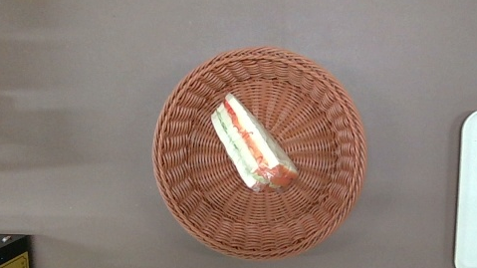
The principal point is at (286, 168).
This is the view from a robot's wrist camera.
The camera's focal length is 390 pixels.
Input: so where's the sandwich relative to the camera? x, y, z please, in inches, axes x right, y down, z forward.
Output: (-1.7, -1.0, 18.7)
